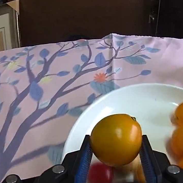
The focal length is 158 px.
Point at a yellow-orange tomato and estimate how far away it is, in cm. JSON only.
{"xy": [115, 139], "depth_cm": 9.6}
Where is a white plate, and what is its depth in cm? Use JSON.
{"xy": [143, 98], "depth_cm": 24.4}
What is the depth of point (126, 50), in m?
0.382
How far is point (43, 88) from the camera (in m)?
0.273
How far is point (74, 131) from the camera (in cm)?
17.9
